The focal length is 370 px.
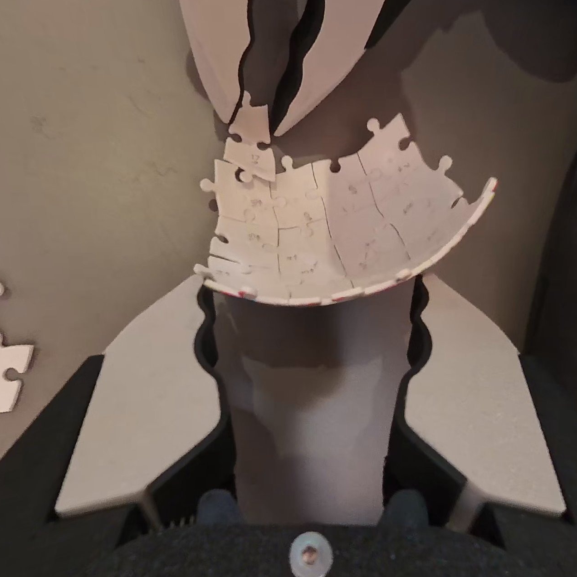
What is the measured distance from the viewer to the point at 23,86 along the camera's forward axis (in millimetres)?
172

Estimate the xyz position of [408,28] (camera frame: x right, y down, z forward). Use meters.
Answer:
(0.069, -0.145, 0.207)

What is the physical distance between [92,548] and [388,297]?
0.160 metres

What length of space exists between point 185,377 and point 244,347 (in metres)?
0.091

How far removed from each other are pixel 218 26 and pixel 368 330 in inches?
5.55

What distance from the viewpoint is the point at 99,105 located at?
6.93 inches

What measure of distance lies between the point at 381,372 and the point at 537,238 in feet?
0.413

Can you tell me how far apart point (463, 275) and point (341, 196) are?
0.277 ft

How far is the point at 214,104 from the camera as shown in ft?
0.554

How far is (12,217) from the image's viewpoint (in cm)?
16.5

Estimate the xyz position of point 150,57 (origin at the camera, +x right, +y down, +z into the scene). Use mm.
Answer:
(-63, -107, 182)

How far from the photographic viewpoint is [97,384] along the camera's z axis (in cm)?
8.3

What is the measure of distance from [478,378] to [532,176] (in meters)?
0.191

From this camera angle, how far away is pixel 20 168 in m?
0.168

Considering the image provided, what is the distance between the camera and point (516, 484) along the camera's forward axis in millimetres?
57

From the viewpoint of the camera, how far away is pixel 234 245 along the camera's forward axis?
6.33 inches

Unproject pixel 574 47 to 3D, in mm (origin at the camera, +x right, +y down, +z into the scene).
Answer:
(184, -153, 226)

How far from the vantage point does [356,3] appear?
0.133 metres
